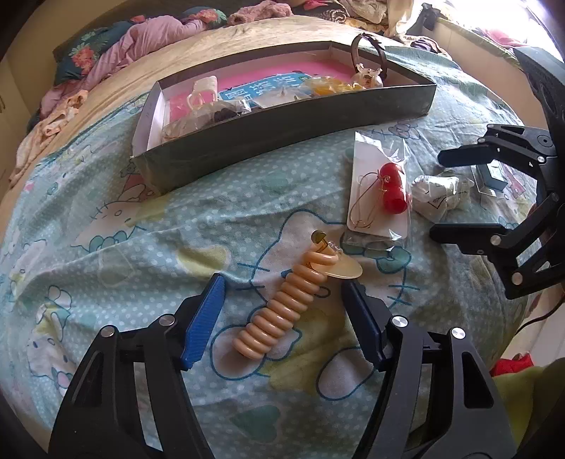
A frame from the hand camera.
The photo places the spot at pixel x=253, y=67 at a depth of 27 centimeters.
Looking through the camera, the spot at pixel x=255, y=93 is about 21 centimeters away.
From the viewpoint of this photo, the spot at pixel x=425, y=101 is 17 centimeters away.
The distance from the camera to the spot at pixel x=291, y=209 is 13 centimeters.
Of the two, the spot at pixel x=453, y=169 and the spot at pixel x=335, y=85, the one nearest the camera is the spot at pixel x=453, y=169.
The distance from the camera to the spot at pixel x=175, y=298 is 11 centimeters.
